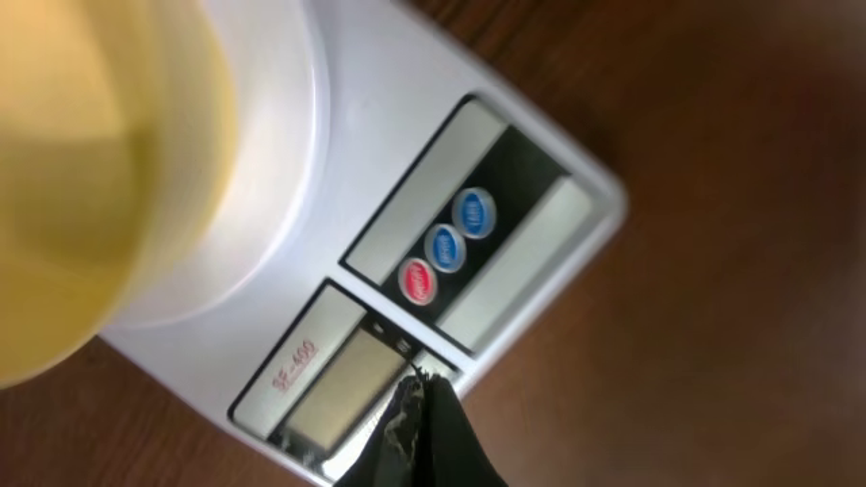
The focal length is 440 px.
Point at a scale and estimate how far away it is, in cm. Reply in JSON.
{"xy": [462, 210], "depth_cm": 13.6}
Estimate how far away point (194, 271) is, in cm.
13.0
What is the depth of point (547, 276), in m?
0.142
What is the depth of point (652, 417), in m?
0.163
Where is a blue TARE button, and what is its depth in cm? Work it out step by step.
Pixel: (443, 244)
Edge pixels: (445, 225), (445, 272)
Apparent size = 272 − 225 = 47 px
True size ≈ 1.5 cm
Distance from the camera = focal length × true size ÷ apparent size = 440 × 1.5 ÷ 47 = 14.0 cm
